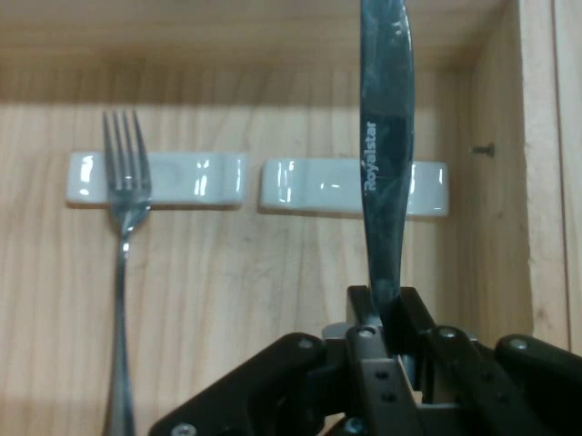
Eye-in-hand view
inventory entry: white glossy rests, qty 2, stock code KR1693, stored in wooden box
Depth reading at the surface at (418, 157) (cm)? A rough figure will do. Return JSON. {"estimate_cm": 33}
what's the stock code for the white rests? the stock code is KR1693.
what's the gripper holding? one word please knife
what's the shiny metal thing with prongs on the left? a fork
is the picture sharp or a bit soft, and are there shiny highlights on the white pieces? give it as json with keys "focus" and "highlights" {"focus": "a bit soft", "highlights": true}
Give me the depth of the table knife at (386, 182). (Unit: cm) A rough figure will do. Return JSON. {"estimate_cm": 17}
